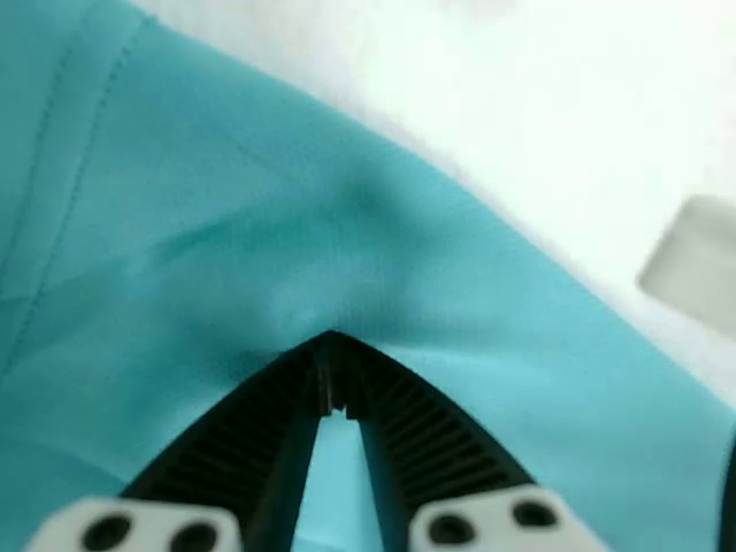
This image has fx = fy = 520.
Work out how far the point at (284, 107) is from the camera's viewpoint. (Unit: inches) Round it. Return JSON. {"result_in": 5}
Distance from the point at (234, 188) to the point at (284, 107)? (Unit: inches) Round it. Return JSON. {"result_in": 1}
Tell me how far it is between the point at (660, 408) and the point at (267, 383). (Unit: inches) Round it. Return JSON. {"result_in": 4}
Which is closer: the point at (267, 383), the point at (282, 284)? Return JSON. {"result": "point at (267, 383)"}
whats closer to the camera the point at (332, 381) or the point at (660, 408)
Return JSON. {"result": "point at (332, 381)"}
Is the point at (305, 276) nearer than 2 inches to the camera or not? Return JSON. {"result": false}
